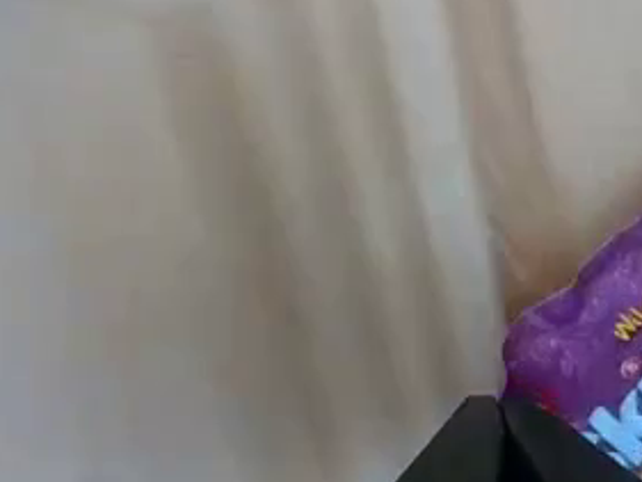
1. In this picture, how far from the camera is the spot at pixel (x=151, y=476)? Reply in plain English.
Depth: 11.1 cm.
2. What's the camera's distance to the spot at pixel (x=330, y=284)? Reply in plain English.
Roughly 11.0 cm from the viewpoint.
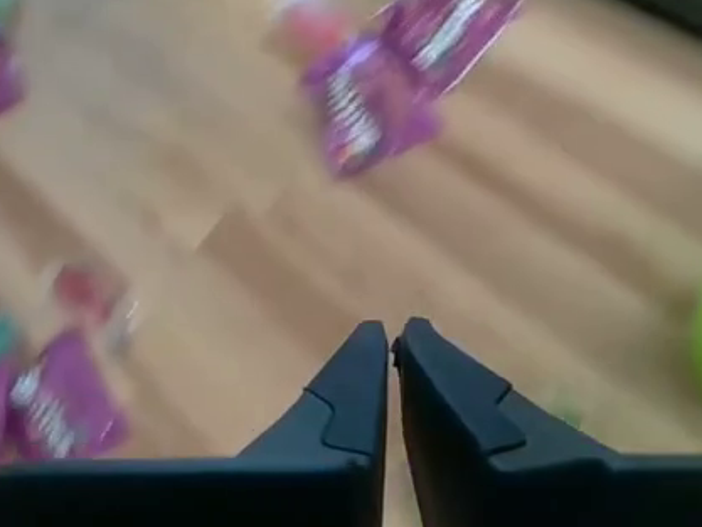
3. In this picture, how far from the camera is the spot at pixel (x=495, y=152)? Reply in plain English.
Depth: 32.0 cm.
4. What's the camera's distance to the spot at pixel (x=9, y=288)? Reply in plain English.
Roughly 36.8 cm from the viewpoint.
